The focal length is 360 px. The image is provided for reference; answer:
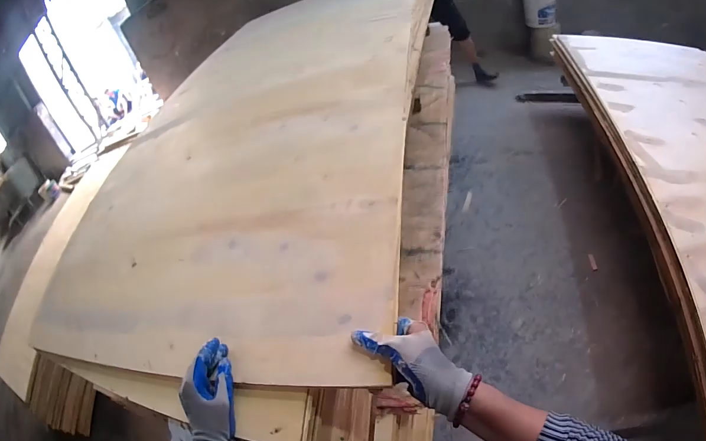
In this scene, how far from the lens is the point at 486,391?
34.1 centimetres

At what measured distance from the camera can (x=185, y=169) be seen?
3.010 ft

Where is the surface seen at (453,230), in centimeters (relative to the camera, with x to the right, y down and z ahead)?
(50.1, 4.7, 176.6)

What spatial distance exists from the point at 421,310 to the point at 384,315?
402mm

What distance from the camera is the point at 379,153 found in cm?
66.4

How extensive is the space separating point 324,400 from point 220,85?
119.9 centimetres

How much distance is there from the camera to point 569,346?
4.006 ft

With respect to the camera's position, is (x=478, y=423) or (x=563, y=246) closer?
(x=478, y=423)

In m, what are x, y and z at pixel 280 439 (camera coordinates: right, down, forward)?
(-0.110, 0.276, 0.405)

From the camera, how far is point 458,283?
1572 millimetres

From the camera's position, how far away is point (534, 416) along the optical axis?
1.013ft

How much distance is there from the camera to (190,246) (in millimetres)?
702

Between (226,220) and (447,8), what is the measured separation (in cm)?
240.6

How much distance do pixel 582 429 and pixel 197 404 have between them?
47.6cm

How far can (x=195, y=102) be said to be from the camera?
127.9 centimetres

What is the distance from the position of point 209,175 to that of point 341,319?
0.561m

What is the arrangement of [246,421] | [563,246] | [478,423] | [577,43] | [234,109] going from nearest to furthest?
[478,423]
[246,421]
[234,109]
[563,246]
[577,43]

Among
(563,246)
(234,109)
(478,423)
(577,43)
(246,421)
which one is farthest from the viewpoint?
(577,43)

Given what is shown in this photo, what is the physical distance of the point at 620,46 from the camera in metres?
1.634

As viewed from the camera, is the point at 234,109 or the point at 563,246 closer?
the point at 234,109

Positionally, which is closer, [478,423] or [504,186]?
[478,423]

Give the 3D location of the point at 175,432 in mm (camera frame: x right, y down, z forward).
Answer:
(-342, 357, 513)

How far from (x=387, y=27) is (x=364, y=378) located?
3.728 ft
